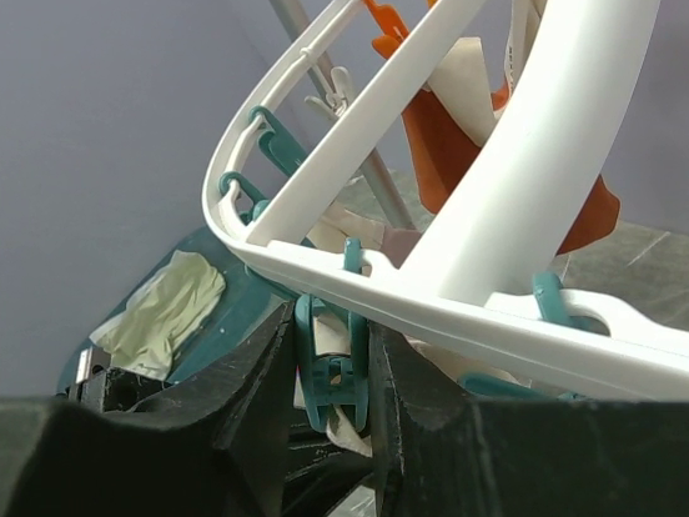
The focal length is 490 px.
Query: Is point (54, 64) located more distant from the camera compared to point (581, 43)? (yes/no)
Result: Yes
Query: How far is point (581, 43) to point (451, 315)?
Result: 75 millimeters
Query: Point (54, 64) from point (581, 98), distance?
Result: 746 millimeters
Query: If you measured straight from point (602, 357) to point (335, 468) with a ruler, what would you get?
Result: 134 millimeters
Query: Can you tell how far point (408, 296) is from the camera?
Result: 108 millimeters
